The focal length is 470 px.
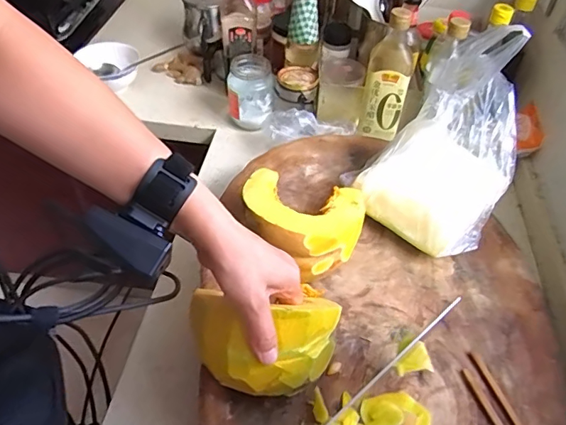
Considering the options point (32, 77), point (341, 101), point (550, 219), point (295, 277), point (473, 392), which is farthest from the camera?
point (341, 101)

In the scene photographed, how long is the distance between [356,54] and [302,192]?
1.336 feet

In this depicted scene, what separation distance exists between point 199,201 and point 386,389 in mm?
266

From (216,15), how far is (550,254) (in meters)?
0.775

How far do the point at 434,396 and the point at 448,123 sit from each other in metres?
0.340

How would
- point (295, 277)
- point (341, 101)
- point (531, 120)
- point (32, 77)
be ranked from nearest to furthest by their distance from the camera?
point (32, 77) < point (295, 277) < point (531, 120) < point (341, 101)

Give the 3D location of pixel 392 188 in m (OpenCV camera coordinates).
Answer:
(0.143, -0.031, 0.602)

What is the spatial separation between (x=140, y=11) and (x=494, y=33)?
1004 mm

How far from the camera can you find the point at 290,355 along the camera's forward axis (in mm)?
406

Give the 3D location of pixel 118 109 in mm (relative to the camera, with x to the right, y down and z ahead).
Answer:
(-124, -78, 366)

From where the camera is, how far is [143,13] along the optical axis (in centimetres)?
125.8

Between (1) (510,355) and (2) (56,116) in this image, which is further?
(1) (510,355)

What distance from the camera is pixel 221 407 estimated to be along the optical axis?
0.443 metres

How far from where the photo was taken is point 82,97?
13.97 inches

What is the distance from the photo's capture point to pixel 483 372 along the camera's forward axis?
1.547 ft

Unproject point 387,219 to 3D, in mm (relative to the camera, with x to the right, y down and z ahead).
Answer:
(131, 8, 581)

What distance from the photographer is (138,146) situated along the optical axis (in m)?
0.363

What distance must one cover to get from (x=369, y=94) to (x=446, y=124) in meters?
0.210

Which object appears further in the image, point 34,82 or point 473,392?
point 473,392

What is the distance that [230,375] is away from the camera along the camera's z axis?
0.411m

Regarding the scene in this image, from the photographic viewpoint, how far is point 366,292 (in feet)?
1.769

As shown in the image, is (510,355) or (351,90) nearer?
(510,355)

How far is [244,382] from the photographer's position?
1.343 ft
